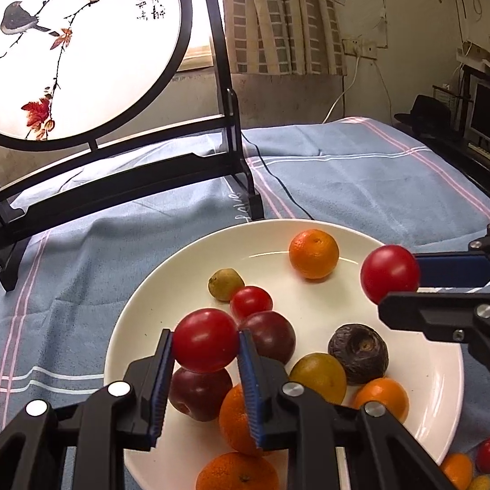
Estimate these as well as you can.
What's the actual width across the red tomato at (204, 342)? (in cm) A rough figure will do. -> 3 centimeters
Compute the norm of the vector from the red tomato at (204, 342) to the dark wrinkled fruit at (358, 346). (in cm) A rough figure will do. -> 11 centimeters
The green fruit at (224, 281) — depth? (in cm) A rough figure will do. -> 21 centimeters
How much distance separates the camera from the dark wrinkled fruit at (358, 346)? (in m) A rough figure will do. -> 0.15 meters
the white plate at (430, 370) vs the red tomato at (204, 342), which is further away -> the white plate
